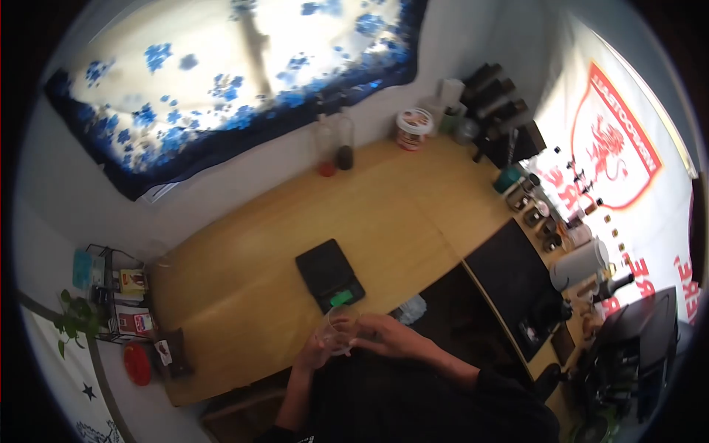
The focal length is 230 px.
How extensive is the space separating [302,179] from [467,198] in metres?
0.595

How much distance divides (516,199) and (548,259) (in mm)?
266

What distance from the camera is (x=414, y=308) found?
78.5cm

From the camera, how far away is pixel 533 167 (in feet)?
2.379

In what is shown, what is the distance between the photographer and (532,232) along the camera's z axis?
67.0cm

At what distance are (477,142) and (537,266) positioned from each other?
556mm

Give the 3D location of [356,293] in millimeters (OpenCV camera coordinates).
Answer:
(-11, 176, 612)

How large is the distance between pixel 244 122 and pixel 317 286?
48.5 cm

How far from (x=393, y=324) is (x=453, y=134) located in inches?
31.62

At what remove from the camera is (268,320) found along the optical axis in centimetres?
57.2

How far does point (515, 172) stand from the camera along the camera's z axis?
2.418 feet

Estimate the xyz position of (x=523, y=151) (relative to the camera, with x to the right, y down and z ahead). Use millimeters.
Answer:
(643, -309, 684)

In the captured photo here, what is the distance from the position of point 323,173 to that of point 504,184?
69.6cm

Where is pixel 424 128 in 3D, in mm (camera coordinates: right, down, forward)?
(228, -366, 734)

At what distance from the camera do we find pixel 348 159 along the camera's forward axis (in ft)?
2.528

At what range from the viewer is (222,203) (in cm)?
64.8

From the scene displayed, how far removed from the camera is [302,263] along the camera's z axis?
627mm

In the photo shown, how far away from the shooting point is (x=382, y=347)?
37.4cm

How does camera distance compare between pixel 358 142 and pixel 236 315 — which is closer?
pixel 236 315
